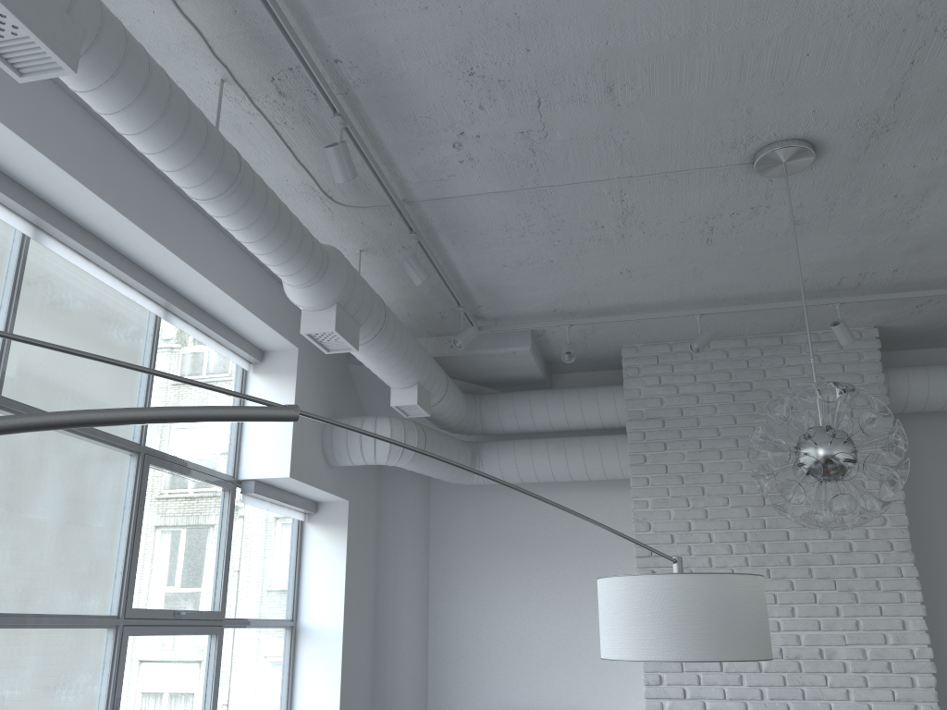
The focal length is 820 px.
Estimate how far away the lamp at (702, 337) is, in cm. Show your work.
Opposite edges: (701, 315), (692, 352)
True size ≈ 22.9 cm
Size in pixels = √((701 − 692)² + (352 − 315)²) = 38 px
Depth = focal length × true size ÷ size in pixels = 820 × 22.9 ÷ 38 = 494.2 cm
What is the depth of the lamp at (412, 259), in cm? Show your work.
Opposite edges: (410, 231), (424, 281)
True size ≈ 24.7 cm
Size in pixels = √((424 − 410)² + (281 − 231)²) = 52 px
Depth = focal length × true size ÷ size in pixels = 820 × 24.7 ÷ 52 = 389.5 cm
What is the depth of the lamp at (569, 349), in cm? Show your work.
Opposite edges: (566, 325), (574, 362)
True size ≈ 23.3 cm
Size in pixels = √((574 − 566)² + (362 − 325)²) = 38 px
Depth = focal length × true size ÷ size in pixels = 820 × 23.3 ÷ 38 = 502.8 cm
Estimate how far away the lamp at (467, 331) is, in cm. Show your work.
Opposite edges: (464, 308), (456, 349)
True size ≈ 24.4 cm
Size in pixels = √((464 − 456)² + (349 − 308)²) = 42 px
Depth = focal length × true size ÷ size in pixels = 820 × 24.4 ÷ 42 = 476.4 cm
